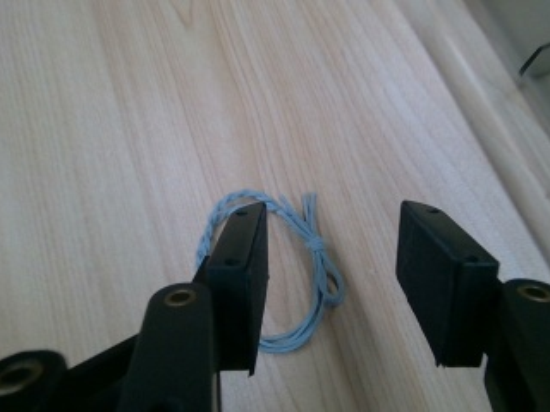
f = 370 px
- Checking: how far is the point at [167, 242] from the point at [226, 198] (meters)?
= 0.030
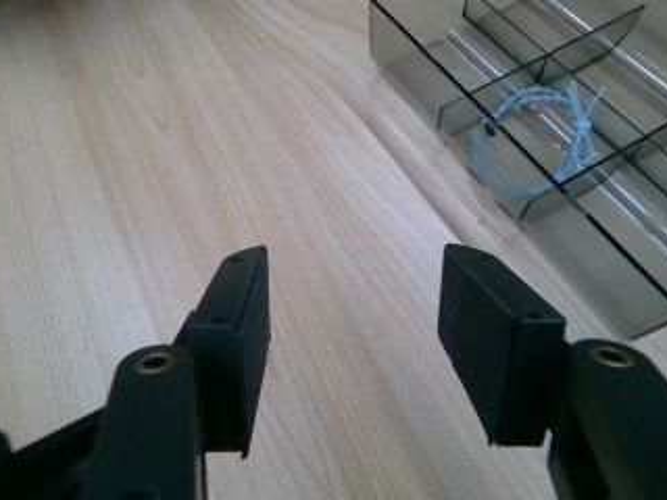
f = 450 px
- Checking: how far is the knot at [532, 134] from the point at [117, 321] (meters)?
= 0.216
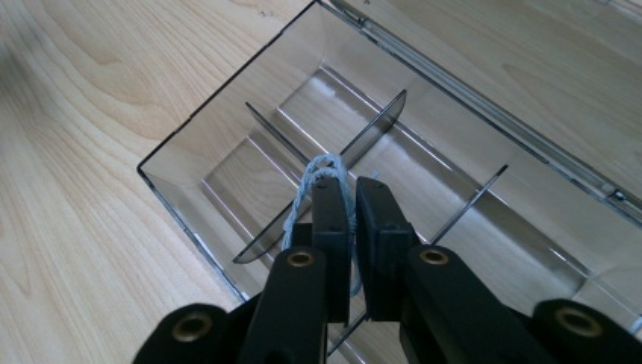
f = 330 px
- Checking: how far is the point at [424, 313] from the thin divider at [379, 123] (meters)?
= 0.124
